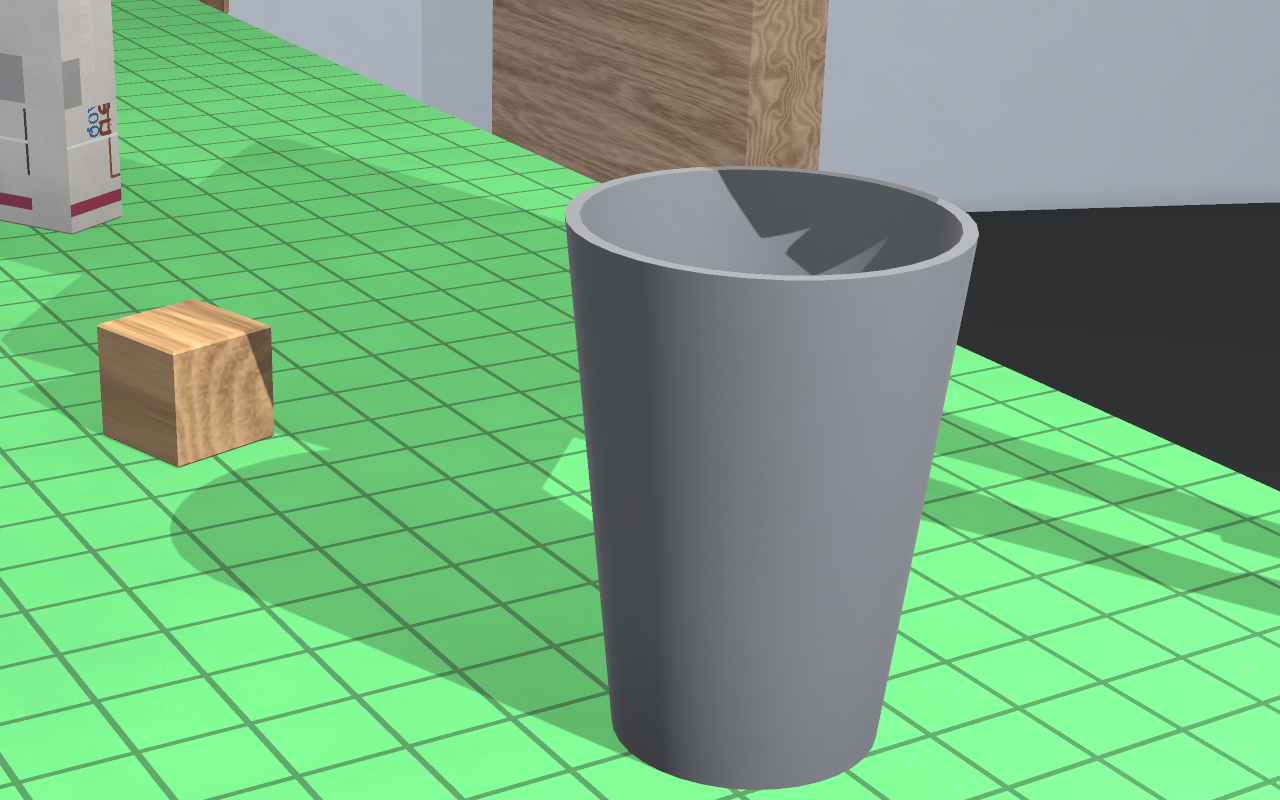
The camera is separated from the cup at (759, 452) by 41.2 cm.
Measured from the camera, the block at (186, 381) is 59.0 cm away.
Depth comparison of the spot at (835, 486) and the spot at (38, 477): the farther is the spot at (38, 477).
